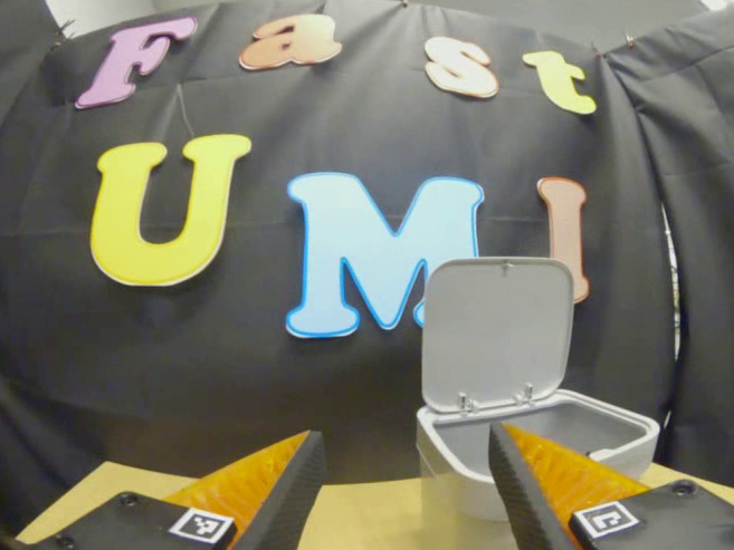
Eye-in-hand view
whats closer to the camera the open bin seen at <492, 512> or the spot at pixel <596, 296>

the open bin seen at <492, 512>

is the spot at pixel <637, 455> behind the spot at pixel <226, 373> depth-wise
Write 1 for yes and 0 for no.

0

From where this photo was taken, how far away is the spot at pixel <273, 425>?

61 cm

